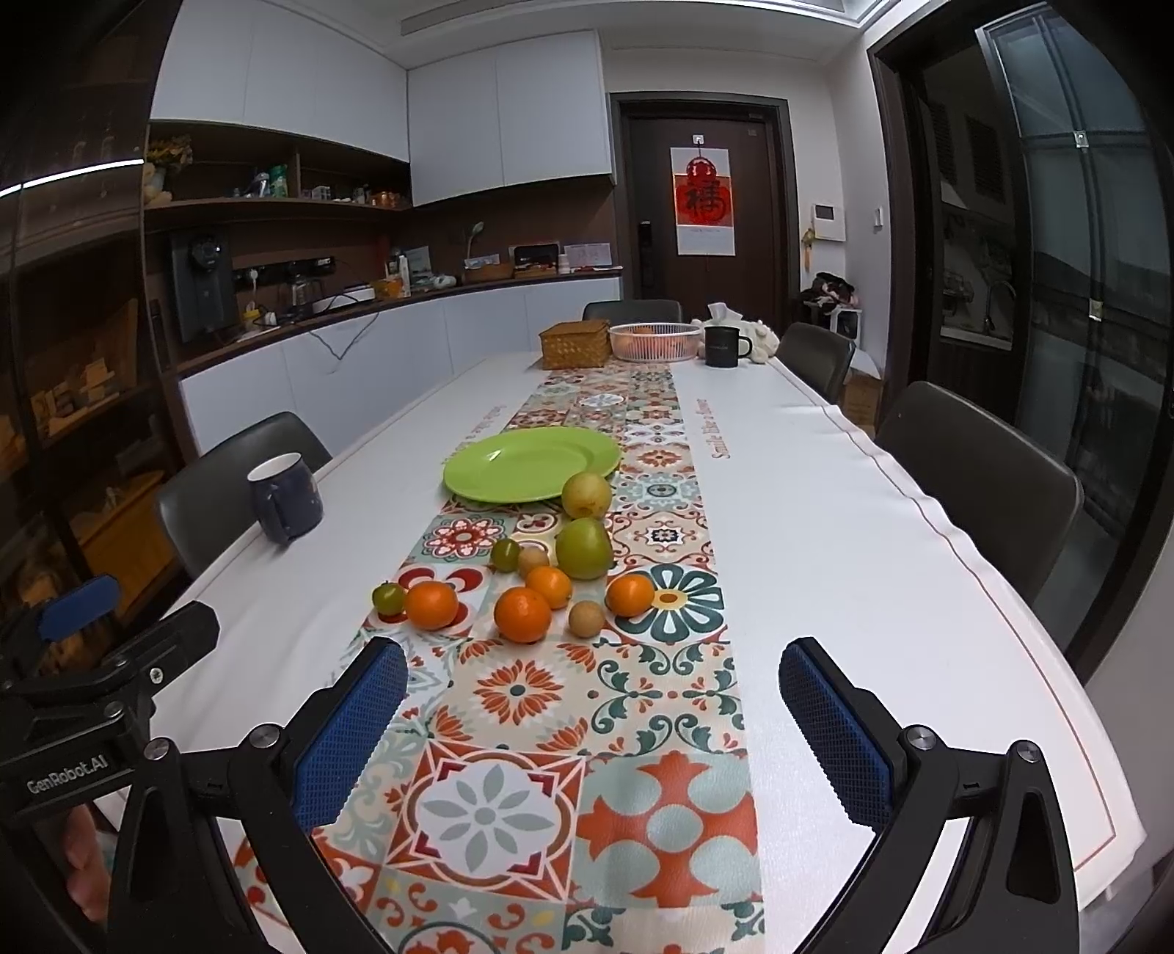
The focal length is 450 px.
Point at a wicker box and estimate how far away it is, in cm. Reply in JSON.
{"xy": [569, 343], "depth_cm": 107.8}
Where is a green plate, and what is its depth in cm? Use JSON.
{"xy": [523, 465], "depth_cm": 57.7}
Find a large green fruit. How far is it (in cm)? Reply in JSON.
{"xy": [580, 544], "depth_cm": 35.3}
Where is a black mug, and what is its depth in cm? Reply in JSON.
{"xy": [287, 505], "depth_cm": 44.3}
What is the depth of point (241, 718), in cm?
23.7
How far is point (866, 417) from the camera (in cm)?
191.3
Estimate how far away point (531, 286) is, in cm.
199.2
